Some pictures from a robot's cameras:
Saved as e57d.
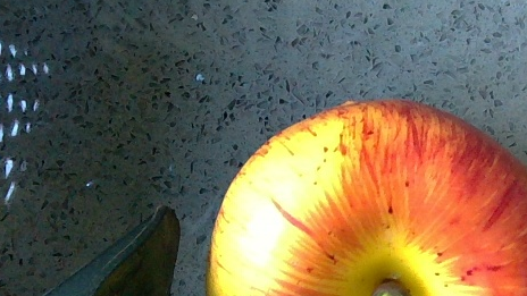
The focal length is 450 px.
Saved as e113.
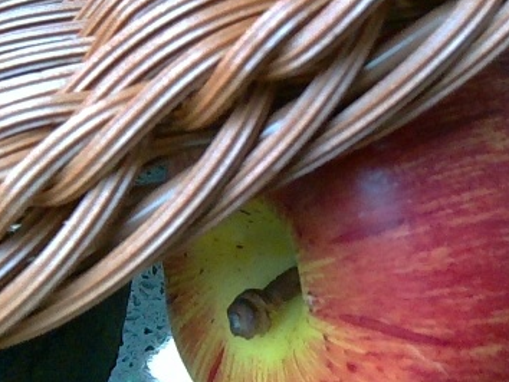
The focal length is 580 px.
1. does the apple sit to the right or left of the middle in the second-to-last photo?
right
